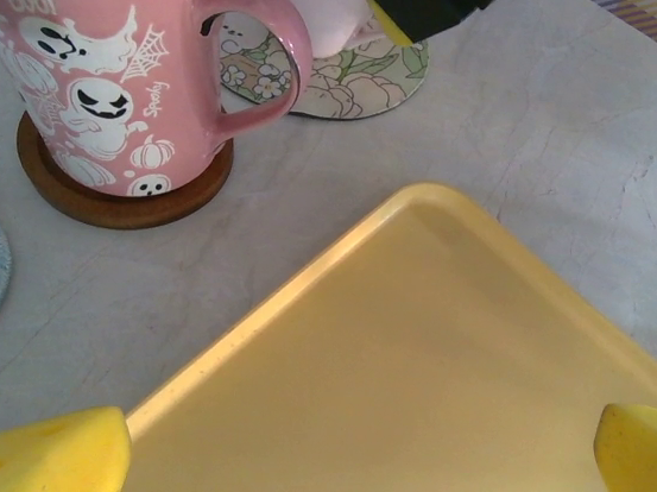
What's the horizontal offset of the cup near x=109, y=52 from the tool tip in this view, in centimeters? left by 8.6 centimeters
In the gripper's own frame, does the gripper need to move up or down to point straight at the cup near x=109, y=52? up
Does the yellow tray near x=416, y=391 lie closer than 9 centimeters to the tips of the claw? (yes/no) no
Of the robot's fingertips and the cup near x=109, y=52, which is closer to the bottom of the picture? the robot's fingertips
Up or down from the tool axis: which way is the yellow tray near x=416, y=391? down
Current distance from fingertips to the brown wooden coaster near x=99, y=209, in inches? 7.8 inches
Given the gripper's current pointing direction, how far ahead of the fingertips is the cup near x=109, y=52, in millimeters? 105 millimeters
